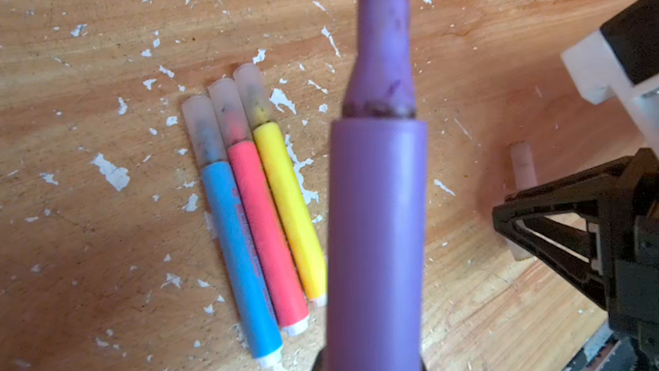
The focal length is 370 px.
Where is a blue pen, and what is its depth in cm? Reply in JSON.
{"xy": [207, 144], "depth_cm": 19.3}
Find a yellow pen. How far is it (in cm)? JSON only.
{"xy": [298, 226], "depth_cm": 20.0}
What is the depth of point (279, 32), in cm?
24.2
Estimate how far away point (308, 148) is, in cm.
22.9
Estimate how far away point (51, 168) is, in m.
0.172
